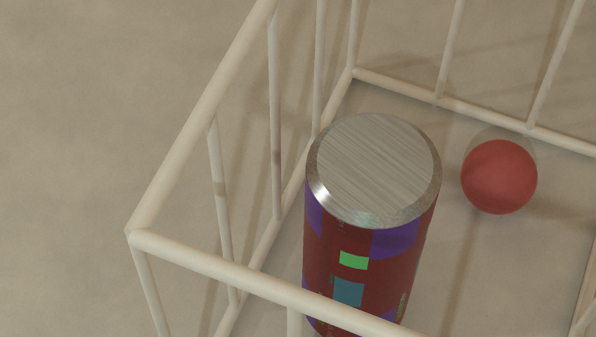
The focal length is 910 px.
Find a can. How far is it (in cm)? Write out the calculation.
Position in the image: (367, 213)
Endpoints: (305, 194), (428, 229)
Size in pixels = √((428 - 305)² + (229 - 194)²) = 128 px
Physical size ≈ 5.1 cm
Depth = focal length · physical size / size in pixels = 910 · 5.1 / 128 = 36.3 cm
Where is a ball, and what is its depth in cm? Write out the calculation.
Position in the image: (499, 177)
Endpoints: (460, 177), (537, 177)
Size in pixels = 537 - 460 = 77 px
Physical size ≈ 3.9 cm
Depth = focal length · physical size / size in pixels = 910 · 3.9 / 77 = 46.1 cm
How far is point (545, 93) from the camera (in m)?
0.483
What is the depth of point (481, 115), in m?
0.518
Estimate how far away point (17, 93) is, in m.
0.531
